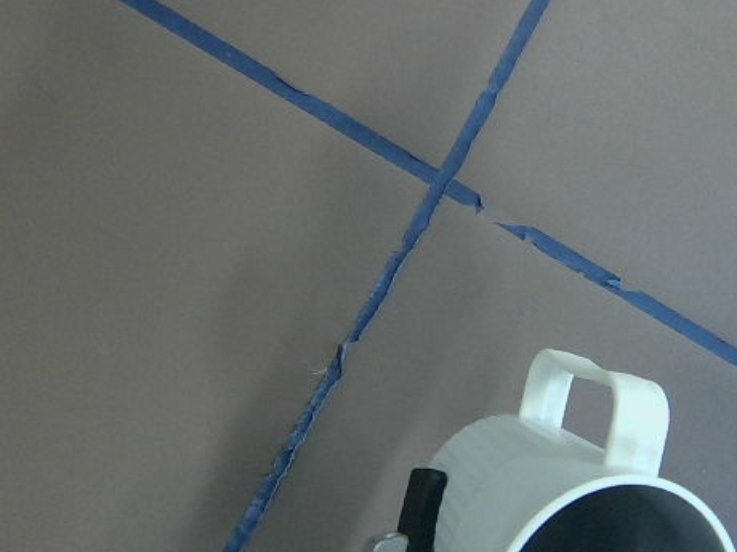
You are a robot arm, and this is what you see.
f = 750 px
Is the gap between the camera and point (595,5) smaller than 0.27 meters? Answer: no
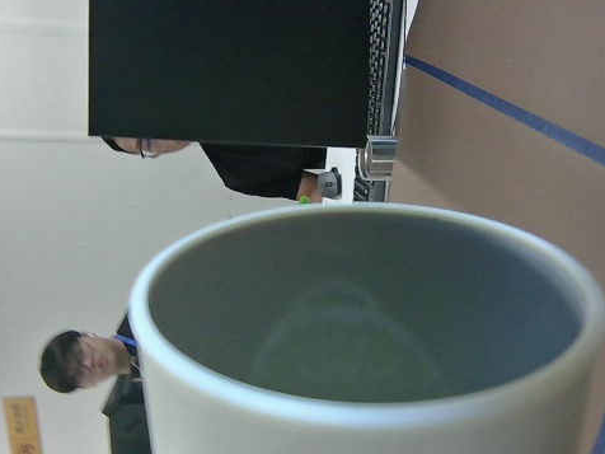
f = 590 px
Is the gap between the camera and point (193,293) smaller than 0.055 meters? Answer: no
